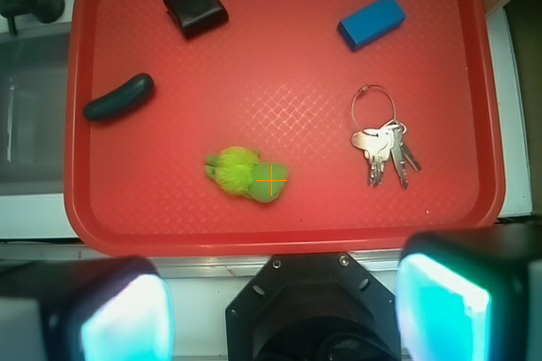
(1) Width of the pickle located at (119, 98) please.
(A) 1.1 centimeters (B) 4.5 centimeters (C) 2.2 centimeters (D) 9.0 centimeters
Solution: C
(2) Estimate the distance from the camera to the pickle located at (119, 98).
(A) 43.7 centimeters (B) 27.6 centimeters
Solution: B
